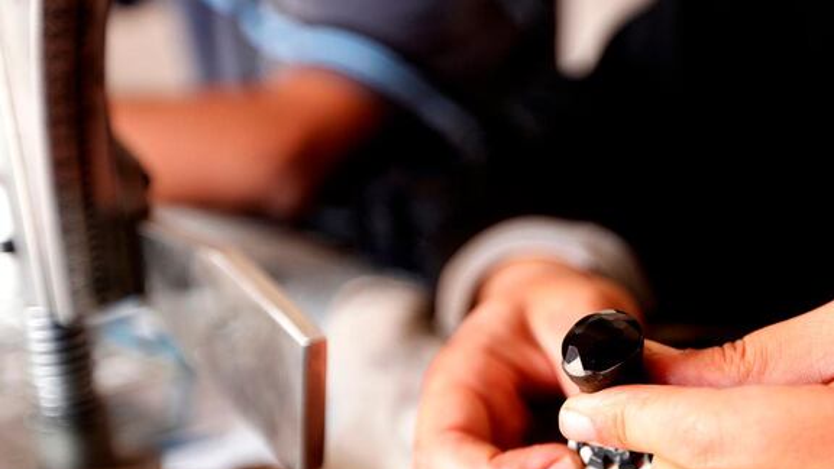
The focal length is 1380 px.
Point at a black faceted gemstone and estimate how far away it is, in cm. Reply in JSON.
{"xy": [604, 351], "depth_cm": 38.6}
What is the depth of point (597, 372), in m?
0.386
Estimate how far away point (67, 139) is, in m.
0.505
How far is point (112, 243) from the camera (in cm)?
55.2
